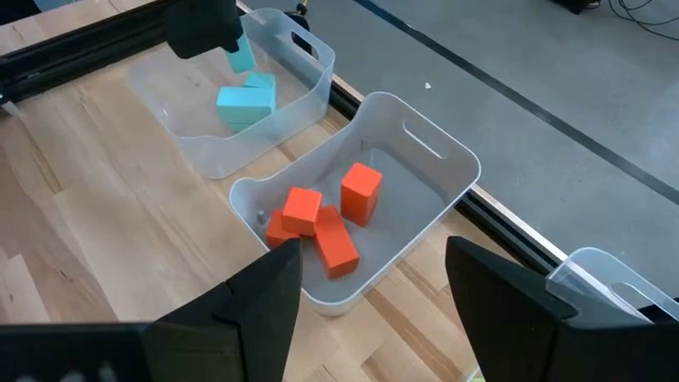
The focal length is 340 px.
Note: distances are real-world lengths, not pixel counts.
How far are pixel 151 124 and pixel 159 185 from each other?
3.90 inches

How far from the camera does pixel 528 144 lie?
1623 millimetres

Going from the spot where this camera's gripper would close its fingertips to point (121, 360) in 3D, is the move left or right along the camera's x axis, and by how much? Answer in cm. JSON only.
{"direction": "left", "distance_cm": 3.4}

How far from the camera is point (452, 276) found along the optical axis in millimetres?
99

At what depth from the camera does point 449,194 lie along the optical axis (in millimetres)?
371

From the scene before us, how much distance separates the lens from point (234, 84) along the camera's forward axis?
48.2 centimetres

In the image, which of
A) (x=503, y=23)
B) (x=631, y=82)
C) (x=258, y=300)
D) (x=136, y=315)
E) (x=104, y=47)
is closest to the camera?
(x=258, y=300)

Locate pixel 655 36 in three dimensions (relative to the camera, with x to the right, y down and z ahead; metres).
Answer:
(1.951, -0.980, 2.151)

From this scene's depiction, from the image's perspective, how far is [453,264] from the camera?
98 millimetres

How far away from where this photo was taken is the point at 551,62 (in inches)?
77.94

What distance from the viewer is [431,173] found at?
1.233 feet

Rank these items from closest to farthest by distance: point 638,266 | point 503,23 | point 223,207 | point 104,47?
point 223,207 < point 104,47 < point 638,266 < point 503,23

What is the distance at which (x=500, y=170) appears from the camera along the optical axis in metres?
1.532

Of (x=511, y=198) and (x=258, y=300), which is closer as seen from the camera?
(x=258, y=300)

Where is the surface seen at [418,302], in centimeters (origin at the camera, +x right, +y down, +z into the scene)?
(6.9, 10.5, 32.5)

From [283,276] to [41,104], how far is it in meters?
0.543

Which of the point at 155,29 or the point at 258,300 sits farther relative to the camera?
the point at 155,29

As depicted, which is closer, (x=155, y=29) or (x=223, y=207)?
(x=223, y=207)

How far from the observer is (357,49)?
1.969 metres

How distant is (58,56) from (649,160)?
7.031 ft

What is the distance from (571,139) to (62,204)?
192.0 centimetres

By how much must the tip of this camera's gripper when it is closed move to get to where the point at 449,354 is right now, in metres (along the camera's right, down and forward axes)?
(0.081, 0.126, 0.193)

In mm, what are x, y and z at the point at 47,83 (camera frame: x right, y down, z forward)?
(-399, -145, 454)

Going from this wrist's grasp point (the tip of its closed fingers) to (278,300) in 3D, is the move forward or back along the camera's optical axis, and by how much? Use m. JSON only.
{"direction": "back", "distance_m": 0.030}

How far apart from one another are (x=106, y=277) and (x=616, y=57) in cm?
264.2

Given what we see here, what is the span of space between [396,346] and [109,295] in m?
0.269

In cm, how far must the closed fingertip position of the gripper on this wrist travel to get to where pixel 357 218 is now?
24.5
